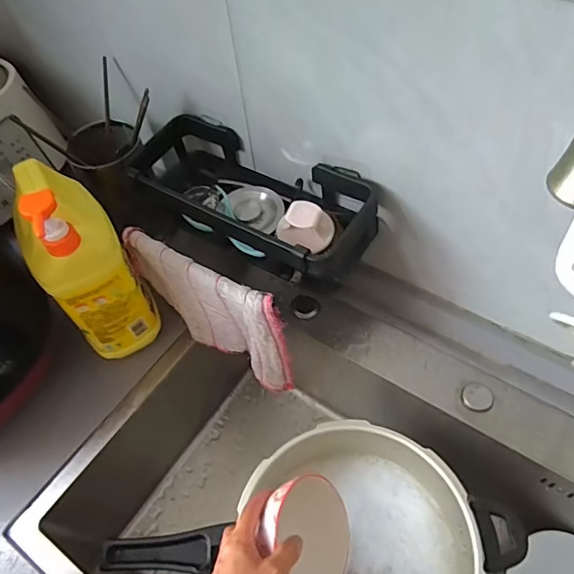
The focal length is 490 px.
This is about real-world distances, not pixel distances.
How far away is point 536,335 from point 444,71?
318mm

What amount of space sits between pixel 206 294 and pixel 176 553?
1.001 ft

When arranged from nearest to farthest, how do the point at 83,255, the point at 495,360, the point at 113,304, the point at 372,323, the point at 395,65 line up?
the point at 395,65 → the point at 83,255 → the point at 113,304 → the point at 495,360 → the point at 372,323

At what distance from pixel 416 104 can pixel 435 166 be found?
0.065 metres

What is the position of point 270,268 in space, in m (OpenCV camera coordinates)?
(-0.018, -0.021, 0.543)

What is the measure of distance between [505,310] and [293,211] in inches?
10.49

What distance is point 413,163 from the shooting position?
1.617ft

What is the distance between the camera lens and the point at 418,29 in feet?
1.268

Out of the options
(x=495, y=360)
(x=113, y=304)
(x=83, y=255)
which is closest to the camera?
(x=83, y=255)

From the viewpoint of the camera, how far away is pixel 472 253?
20.80 inches

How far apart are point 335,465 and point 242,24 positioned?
0.543 metres

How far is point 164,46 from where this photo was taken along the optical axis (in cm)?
58.9

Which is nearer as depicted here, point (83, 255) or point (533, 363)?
point (83, 255)

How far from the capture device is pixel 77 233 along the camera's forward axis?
475mm

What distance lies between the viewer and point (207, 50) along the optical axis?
544 millimetres

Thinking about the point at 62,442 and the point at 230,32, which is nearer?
the point at 230,32

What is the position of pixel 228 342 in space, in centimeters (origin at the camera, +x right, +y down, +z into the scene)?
(-7.2, 6.8, 59.8)

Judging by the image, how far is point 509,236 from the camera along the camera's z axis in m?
0.478

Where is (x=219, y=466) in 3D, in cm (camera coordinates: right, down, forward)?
(-10.2, 27.1, 73.9)

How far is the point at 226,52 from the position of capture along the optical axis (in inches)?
20.56

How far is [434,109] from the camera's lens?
43.6 cm

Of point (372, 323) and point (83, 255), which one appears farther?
point (372, 323)

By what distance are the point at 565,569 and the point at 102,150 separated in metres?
0.793
